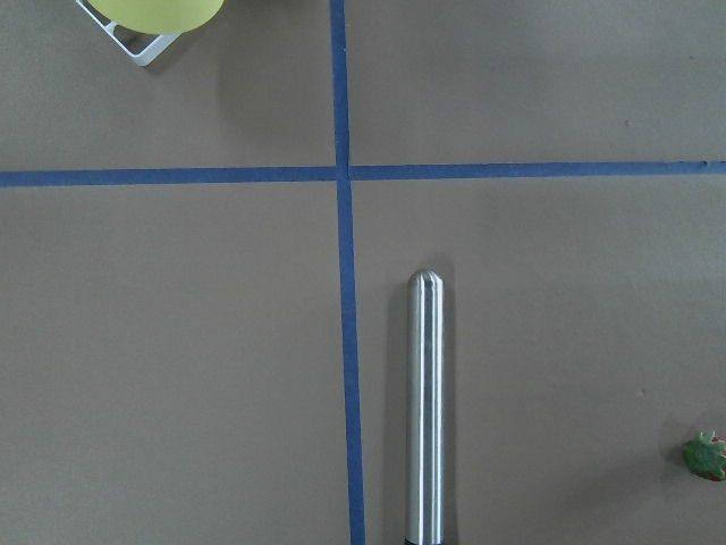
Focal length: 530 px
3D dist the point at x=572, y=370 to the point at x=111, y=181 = 33.2 centimetres
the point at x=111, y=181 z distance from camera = 33.7 centimetres
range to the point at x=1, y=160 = 33.0 centimetres
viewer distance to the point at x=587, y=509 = 36.6 centimetres
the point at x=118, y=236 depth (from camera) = 33.7 centimetres
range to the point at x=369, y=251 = 35.4 centimetres
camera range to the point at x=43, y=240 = 33.2 centimetres
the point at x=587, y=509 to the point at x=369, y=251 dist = 23.4 centimetres
